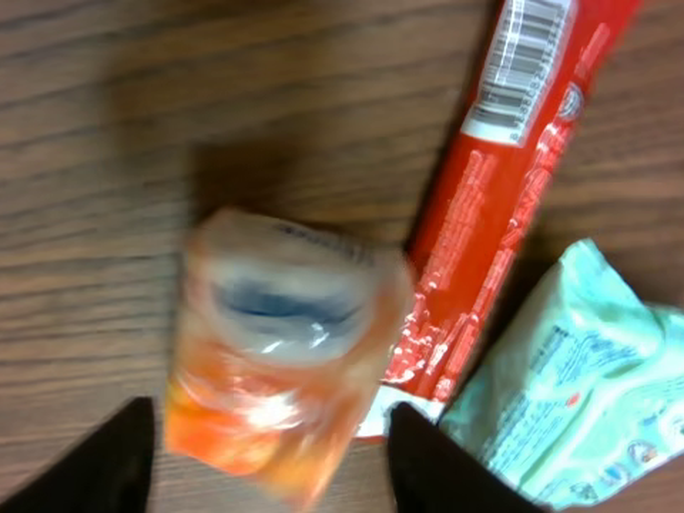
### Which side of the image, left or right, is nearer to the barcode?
right

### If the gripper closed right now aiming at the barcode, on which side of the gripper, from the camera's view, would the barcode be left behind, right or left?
right

